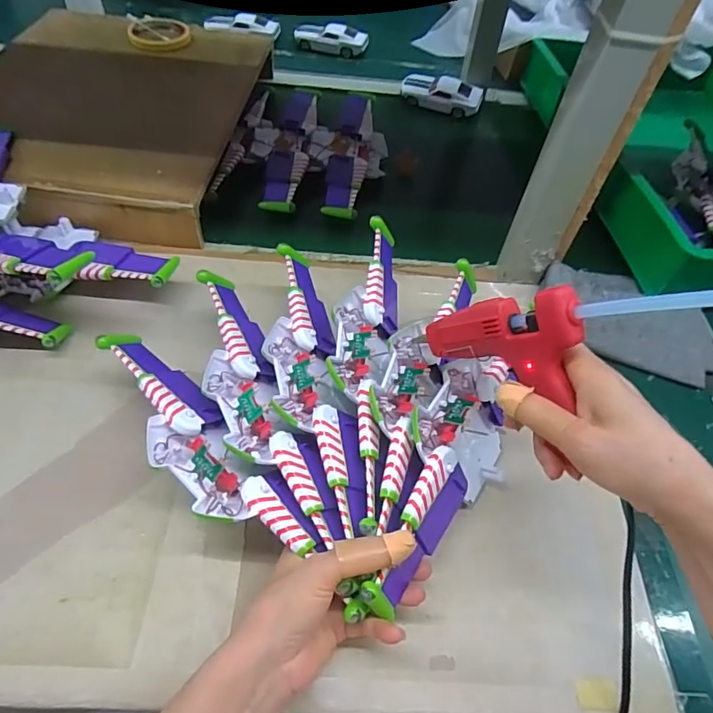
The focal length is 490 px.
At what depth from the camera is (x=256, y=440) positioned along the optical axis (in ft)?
1.206

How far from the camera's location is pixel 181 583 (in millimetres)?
355

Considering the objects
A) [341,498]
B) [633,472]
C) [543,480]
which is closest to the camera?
[633,472]

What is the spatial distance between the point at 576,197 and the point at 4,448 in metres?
0.556

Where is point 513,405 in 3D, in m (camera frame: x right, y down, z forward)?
(0.100, 0.031, 0.314)

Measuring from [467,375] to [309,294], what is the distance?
167 millimetres

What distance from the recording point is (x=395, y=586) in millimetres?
347

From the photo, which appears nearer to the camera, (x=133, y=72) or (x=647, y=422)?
(x=647, y=422)

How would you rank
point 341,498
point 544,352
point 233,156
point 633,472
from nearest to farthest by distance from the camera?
point 633,472 → point 544,352 → point 341,498 → point 233,156

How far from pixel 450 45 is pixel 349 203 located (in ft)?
1.866

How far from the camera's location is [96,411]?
436mm

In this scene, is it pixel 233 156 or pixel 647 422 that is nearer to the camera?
pixel 647 422

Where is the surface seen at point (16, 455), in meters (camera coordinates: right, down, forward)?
(-0.277, 0.080, 0.401)

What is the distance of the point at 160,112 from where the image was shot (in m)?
0.641

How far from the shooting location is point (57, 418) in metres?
0.424

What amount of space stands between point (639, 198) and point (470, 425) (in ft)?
1.210

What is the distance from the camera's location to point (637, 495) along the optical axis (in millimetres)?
266

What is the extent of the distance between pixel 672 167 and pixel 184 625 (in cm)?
77.8

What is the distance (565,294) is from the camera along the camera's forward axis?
29.3 centimetres

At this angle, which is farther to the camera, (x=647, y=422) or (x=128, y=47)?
(x=128, y=47)

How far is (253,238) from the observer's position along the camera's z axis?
24.06 inches

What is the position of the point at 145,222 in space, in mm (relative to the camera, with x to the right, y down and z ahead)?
(-233, -148, 544)
